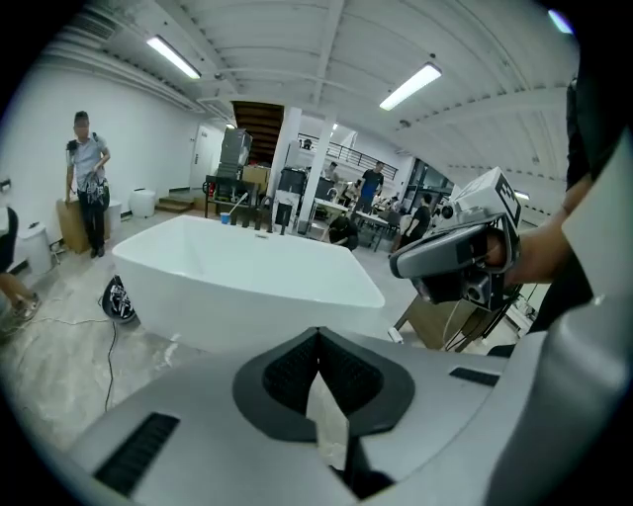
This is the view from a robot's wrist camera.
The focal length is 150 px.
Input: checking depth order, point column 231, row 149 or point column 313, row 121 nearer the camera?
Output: point column 231, row 149
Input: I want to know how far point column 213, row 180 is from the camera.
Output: 2.41 m
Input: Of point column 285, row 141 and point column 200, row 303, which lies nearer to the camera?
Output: point column 200, row 303
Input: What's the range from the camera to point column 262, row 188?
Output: 3.02 m
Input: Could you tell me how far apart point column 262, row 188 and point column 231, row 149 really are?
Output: 1.22 m
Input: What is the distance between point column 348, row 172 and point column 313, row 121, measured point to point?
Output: 3.25 m
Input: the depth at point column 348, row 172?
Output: 7.61 m
